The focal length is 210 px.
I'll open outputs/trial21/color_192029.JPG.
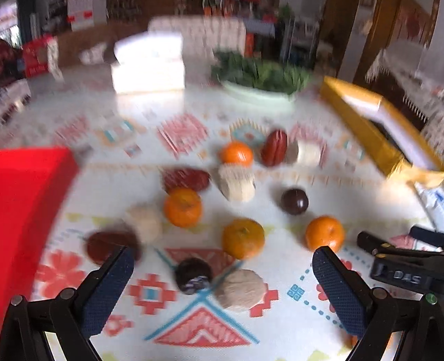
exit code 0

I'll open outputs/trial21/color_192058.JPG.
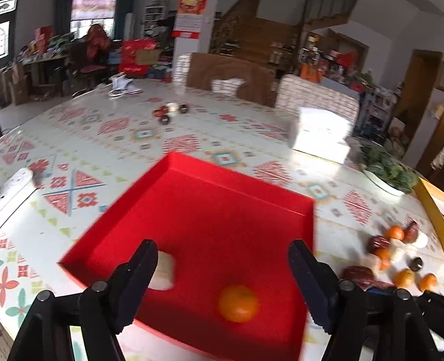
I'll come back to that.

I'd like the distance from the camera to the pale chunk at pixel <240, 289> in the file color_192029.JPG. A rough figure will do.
Seen from the camera, the pale chunk at pixel <240, 289> in the file color_192029.JPG lies at a depth of 119 millimeters.
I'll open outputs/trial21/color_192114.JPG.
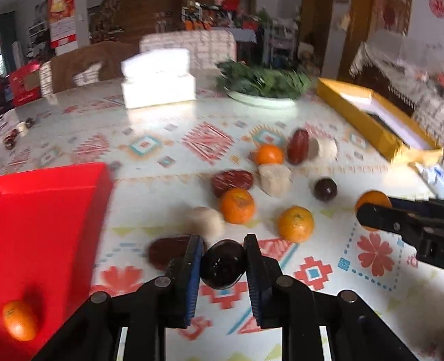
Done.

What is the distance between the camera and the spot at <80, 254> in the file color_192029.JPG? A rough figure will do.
The range from the camera to the spot at <80, 254> in the file color_192029.JPG is 148 millimeters.
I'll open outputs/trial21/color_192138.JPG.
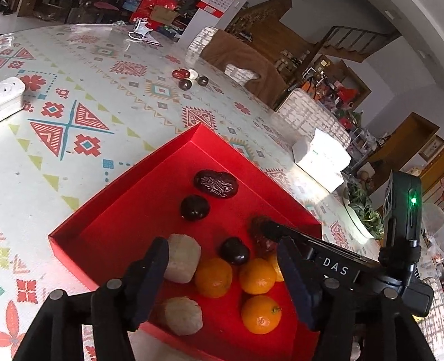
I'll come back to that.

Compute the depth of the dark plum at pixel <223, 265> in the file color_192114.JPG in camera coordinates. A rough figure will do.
In camera coordinates, the dark plum at pixel <223, 265> in the file color_192114.JPG has a depth of 105 millimeters.
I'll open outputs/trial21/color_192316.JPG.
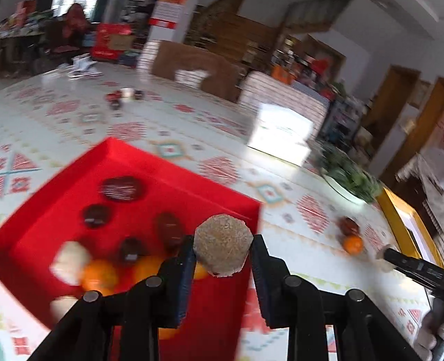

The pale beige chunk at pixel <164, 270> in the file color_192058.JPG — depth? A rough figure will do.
The z-distance from the camera to the pale beige chunk at pixel <164, 270> in the file color_192058.JPG is 181 millimeters.
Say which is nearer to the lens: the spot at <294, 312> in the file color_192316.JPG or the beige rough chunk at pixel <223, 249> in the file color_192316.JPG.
Between the spot at <294, 312> in the file color_192316.JPG and the beige rough chunk at pixel <223, 249> in the file color_192316.JPG, the one closer to the camera is the spot at <294, 312> in the file color_192316.JPG.
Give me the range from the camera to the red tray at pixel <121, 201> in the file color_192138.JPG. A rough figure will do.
The depth of the red tray at pixel <121, 201> in the file color_192138.JPG is 176 millimeters.
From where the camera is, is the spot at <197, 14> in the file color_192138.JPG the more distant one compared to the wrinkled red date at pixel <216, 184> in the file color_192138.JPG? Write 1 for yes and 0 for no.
1
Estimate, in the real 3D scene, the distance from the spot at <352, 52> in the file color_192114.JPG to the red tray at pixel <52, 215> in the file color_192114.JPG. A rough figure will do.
The Euclidean distance from the spot at <352, 52> in the file color_192114.JPG to the red tray at pixel <52, 215> in the file color_192114.JPG measures 2997 millimeters.
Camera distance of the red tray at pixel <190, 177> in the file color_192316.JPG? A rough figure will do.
The distance from the camera to the red tray at pixel <190, 177> in the file color_192316.JPG is 272 millimeters.
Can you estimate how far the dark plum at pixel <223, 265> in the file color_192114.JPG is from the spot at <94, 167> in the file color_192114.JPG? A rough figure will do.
Measured in 3D, the distance from the spot at <94, 167> in the file color_192114.JPG to the dark plum at pixel <223, 265> in the file color_192114.JPG is 183 millimeters.
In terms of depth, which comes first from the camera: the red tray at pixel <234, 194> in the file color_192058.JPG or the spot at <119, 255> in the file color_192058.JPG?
Out of the red tray at pixel <234, 194> in the file color_192058.JPG and the spot at <119, 255> in the file color_192058.JPG, closest to the camera is the spot at <119, 255> in the file color_192058.JPG.
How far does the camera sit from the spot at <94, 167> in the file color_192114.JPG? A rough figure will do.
Along the camera's viewing axis, the spot at <94, 167> in the file color_192114.JPG is 205 millimeters out.
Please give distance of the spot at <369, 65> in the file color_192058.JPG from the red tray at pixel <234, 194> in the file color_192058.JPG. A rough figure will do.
The real-world distance between the spot at <369, 65> in the file color_192058.JPG and the red tray at pixel <234, 194> in the file color_192058.JPG is approximately 5116 millimeters.
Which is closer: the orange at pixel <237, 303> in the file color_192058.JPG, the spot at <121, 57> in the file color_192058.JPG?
Weighing the orange at pixel <237, 303> in the file color_192058.JPG against the spot at <121, 57> in the file color_192058.JPG for camera distance, the nearer is the orange at pixel <237, 303> in the file color_192058.JPG.
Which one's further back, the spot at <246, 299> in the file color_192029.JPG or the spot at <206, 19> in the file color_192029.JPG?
Of the spot at <246, 299> in the file color_192029.JPG and the spot at <206, 19> in the file color_192029.JPG, the one with the larger depth is the spot at <206, 19> in the file color_192029.JPG.
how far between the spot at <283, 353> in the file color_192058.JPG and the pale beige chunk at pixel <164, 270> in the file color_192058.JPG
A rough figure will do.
The straight-line distance between the spot at <283, 353> in the file color_192058.JPG and the pale beige chunk at pixel <164, 270> in the file color_192058.JPG is 142 millimeters.
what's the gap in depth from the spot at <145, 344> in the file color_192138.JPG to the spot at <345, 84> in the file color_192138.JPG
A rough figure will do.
Seen from the camera, the spot at <345, 84> in the file color_192138.JPG lies further off than the spot at <145, 344> in the file color_192138.JPG by about 3688 millimeters.
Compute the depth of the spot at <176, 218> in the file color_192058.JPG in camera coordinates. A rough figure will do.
From the lens, the spot at <176, 218> in the file color_192058.JPG is about 263 millimeters away.
